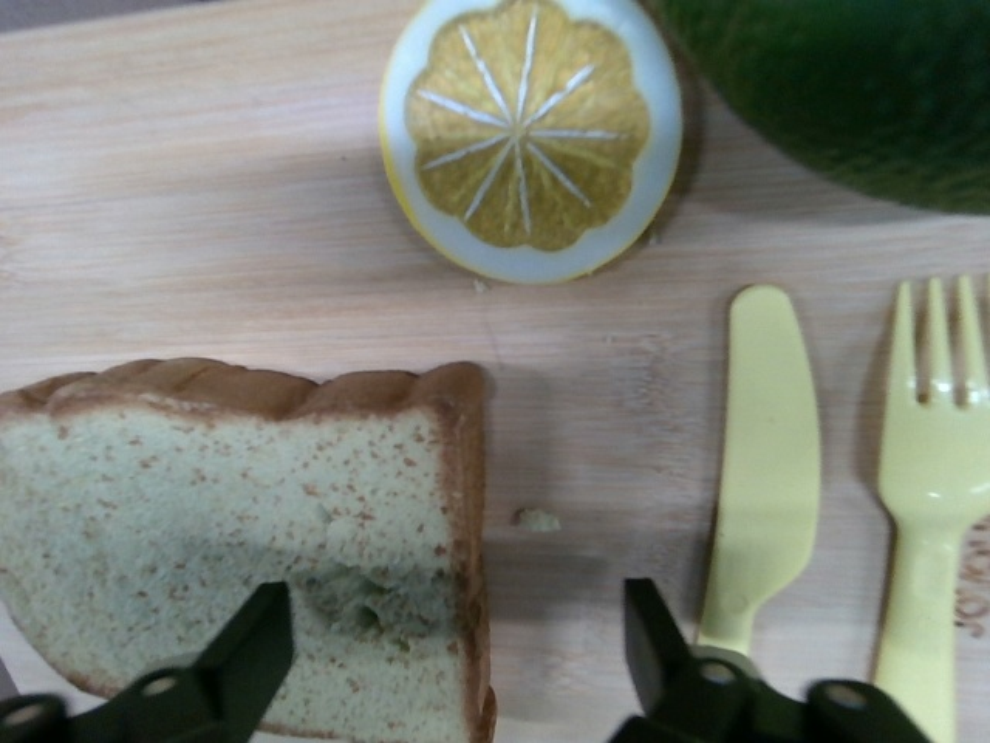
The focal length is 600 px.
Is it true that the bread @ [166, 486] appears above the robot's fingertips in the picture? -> Yes.
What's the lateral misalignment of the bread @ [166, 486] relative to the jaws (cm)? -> 7.2 centimeters left.
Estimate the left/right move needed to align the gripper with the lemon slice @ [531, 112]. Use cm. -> 1.7 centimeters right.
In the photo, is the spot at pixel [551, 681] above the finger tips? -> No.
